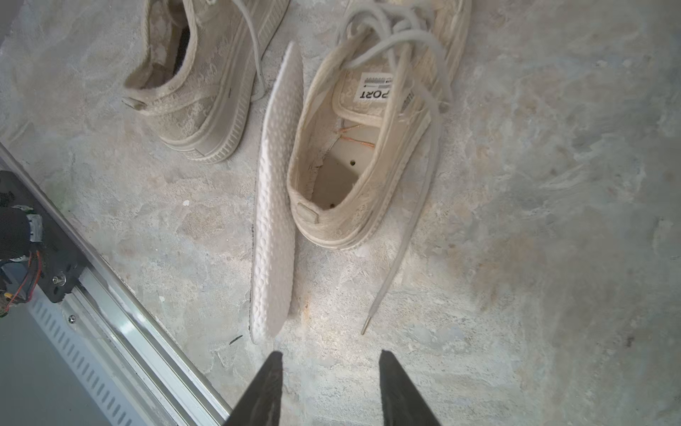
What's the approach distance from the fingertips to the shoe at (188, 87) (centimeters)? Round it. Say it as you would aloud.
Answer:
sixteen centimetres
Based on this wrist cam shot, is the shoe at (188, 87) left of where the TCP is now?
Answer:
yes
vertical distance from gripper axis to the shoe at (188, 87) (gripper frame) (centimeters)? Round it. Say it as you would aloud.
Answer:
up: nine centimetres
